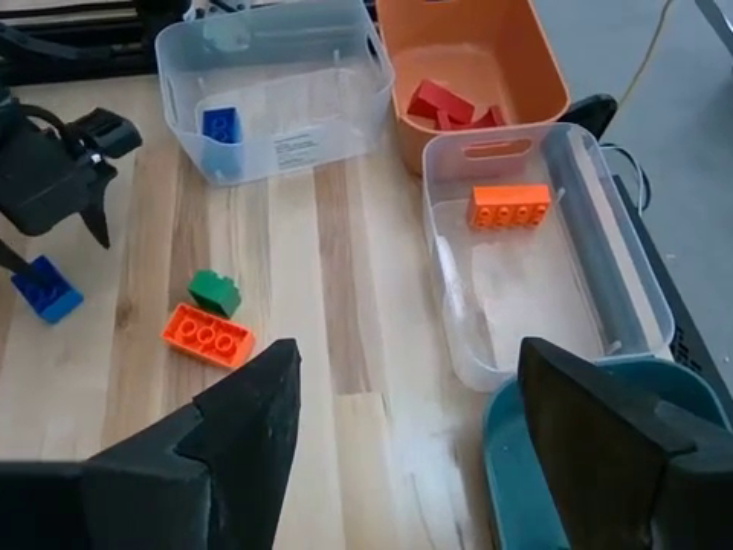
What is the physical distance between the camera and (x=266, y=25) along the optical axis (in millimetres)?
514

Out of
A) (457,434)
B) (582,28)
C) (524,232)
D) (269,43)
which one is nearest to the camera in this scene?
(457,434)

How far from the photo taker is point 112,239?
445 millimetres

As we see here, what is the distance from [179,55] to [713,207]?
161.4 centimetres

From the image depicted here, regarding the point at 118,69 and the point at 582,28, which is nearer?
the point at 118,69

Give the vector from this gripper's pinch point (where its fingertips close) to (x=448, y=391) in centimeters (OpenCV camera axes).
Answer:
(5.5, 7.2, 27.7)

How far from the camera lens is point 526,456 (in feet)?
1.186

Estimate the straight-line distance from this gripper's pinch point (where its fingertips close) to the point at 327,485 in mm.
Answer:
281

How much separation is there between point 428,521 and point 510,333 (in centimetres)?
15.9

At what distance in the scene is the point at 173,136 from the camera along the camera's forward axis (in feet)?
1.643

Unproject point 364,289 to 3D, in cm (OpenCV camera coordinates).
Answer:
(-0.2, 1.2, 42.5)

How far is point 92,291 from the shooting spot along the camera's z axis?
421 millimetres

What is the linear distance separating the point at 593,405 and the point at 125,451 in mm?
66

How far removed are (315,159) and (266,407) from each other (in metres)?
0.419

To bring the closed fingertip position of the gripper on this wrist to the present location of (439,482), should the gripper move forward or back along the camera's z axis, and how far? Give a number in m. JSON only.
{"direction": "forward", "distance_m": 0.247}

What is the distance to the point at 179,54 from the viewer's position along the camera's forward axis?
498mm

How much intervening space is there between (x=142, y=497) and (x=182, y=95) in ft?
1.685

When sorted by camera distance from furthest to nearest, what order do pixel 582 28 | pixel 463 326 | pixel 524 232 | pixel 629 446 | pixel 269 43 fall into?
pixel 582 28, pixel 269 43, pixel 524 232, pixel 463 326, pixel 629 446

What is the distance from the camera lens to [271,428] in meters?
0.084

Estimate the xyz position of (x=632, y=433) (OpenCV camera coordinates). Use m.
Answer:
(0.035, 0.021, 0.066)

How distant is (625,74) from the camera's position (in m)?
1.776

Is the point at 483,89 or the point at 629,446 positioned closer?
the point at 629,446

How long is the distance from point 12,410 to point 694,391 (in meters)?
0.486

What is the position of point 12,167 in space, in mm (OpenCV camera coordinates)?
(-224, -68, 307)

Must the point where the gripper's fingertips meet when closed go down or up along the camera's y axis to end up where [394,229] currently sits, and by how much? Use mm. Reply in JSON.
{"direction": "up", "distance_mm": 60}

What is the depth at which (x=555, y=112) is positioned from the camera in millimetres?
443
